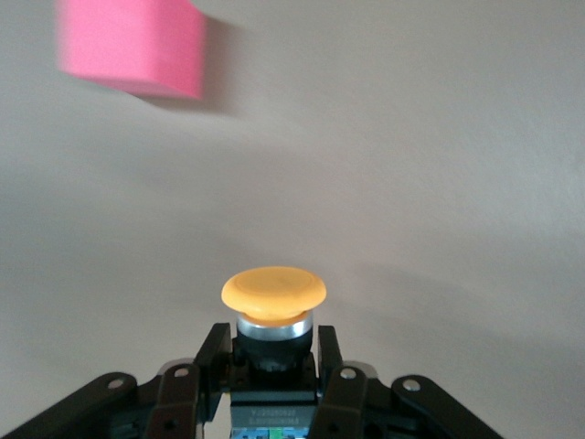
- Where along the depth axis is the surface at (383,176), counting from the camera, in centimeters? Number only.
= 23.4
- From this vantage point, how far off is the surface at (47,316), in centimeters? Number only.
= 31.7
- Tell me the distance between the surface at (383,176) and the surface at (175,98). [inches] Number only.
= 6.2
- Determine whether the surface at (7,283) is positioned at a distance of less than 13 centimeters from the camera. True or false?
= False.
